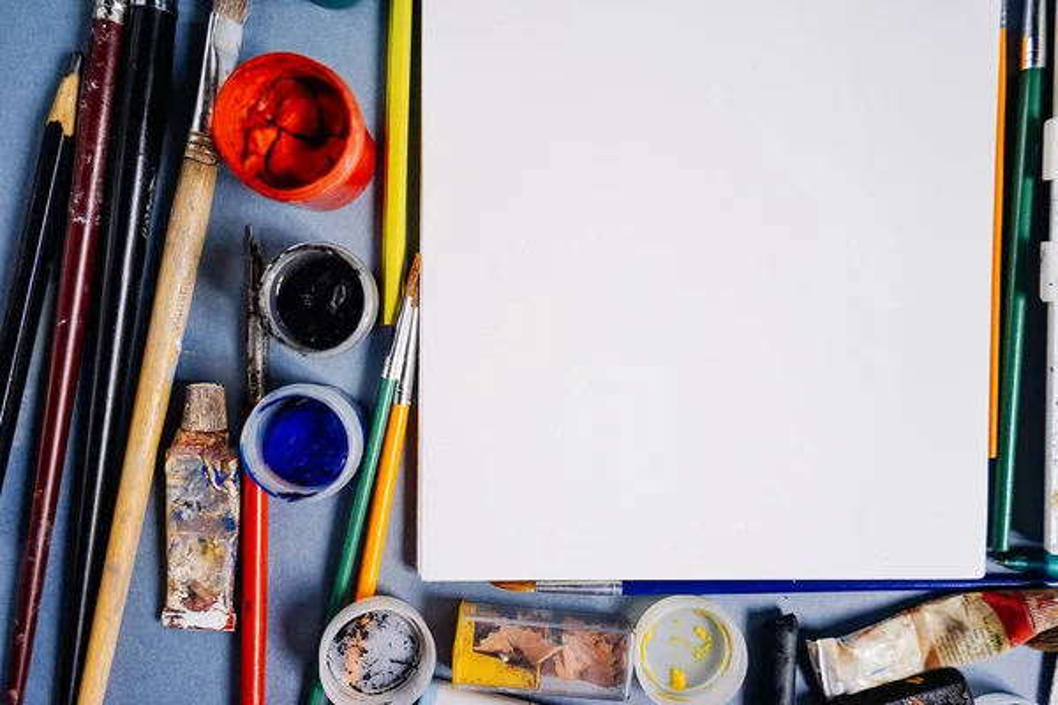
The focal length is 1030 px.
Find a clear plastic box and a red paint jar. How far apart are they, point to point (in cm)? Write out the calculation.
Clear plastic box: pixel (542, 653), depth ≈ 33.9 cm
Red paint jar: pixel (293, 133), depth ≈ 31.3 cm
Gap in the image plane ≈ 18.2 cm
Depth gap = 33.9 - 31.3 = 2.6 cm
Distance = sqrt(gap in the image plane^2 + depth gap^2) = sqrt(18.2^2 + 2.6^2) = 18.4 cm
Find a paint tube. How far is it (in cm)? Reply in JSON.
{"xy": [201, 517], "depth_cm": 32.9}
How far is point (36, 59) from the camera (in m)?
0.33
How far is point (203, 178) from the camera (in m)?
0.32
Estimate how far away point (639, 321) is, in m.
0.32
